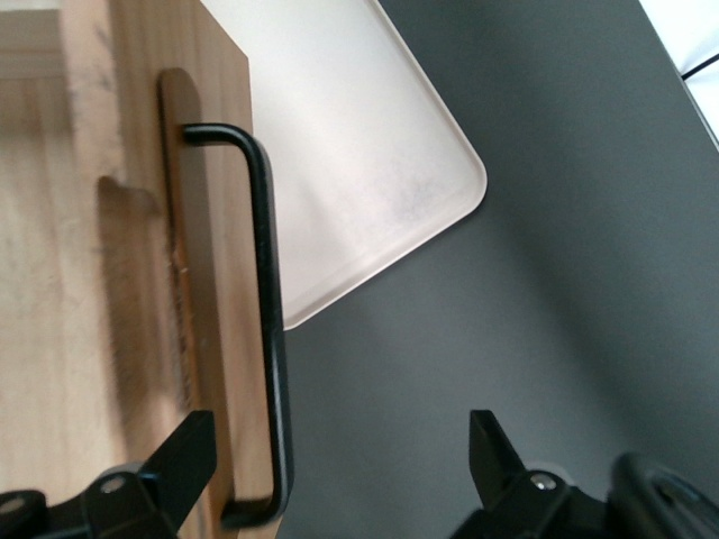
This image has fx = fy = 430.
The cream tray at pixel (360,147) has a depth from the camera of 414 mm.
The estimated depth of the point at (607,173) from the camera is 401 mm.
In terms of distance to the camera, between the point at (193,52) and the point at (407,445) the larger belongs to the point at (407,445).
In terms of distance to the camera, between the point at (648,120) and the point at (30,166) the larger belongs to the point at (648,120).
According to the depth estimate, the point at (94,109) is 124 mm from the camera.
